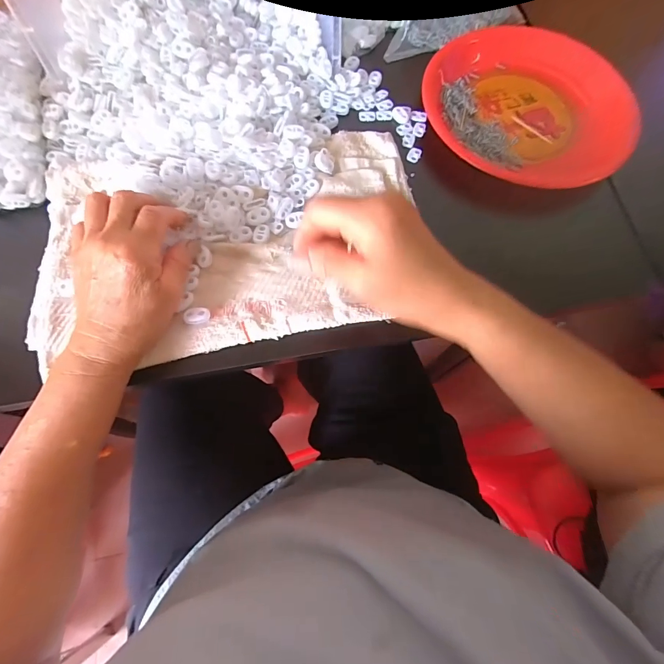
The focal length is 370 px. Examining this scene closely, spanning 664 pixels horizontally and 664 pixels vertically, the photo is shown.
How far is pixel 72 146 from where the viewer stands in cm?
37.3

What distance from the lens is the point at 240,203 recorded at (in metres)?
0.348

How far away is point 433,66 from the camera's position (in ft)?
1.350

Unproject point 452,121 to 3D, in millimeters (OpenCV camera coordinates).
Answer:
(131, -229, 405)

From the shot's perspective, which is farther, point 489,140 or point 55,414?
point 489,140

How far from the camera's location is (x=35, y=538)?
0.245m

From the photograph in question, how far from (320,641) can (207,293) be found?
0.260 meters

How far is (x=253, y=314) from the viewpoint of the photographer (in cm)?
32.3

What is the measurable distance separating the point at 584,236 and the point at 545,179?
107mm

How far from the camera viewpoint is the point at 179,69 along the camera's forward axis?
0.389m

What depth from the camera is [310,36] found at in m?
0.425

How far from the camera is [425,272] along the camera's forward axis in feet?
0.736

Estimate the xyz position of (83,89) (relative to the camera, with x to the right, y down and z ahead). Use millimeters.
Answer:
(-256, -249, 384)

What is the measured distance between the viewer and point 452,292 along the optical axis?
0.230m

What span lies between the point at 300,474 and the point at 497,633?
10.78 inches

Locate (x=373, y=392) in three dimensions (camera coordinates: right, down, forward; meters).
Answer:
(0.063, 0.092, 0.568)

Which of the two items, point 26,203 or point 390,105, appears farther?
point 390,105

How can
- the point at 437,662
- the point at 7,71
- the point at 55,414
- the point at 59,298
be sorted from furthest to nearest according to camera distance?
the point at 7,71, the point at 59,298, the point at 55,414, the point at 437,662

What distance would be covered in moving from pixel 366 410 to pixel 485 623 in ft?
1.233

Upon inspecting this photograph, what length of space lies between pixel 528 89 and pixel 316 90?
0.246 meters

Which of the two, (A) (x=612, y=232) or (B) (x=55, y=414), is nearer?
(B) (x=55, y=414)

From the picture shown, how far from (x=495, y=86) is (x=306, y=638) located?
1.802 feet

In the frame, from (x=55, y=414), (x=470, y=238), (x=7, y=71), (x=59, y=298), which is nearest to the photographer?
(x=55, y=414)
